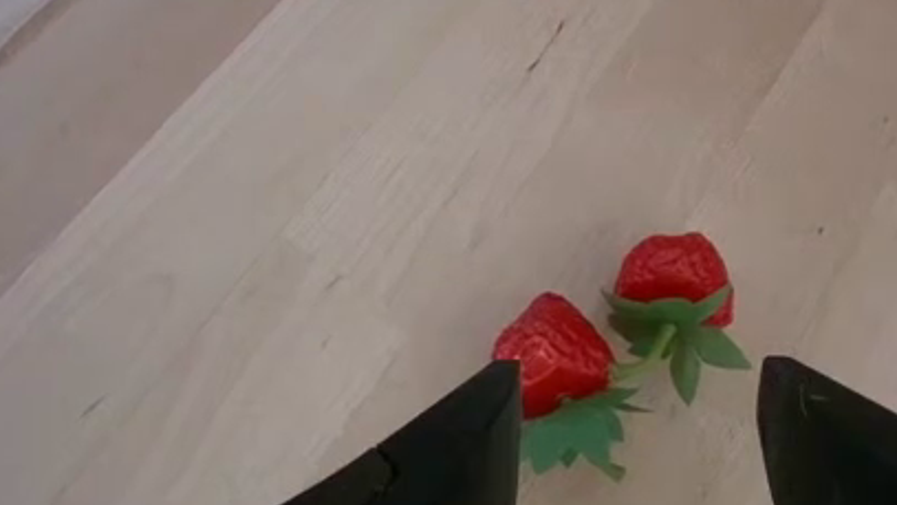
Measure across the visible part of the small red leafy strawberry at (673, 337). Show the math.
Real span ~ 4.3 cm
Opposite edges: (650, 239), (689, 402)
Apparent span = sqrt((689 - 650)**2 + (402 - 239)**2) = 168 px
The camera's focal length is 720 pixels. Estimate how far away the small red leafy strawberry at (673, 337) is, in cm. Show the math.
Depth = focal length * real span / apparent span = 720 * 4.3 / 168 = 18.4 cm
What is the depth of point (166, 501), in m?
0.174
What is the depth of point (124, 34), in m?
0.203
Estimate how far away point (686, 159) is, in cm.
21.8
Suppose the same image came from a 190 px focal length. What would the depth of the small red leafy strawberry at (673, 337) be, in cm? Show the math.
Depth = focal length * real span / apparent span = 190 * 4.3 / 168 = 4.9 cm
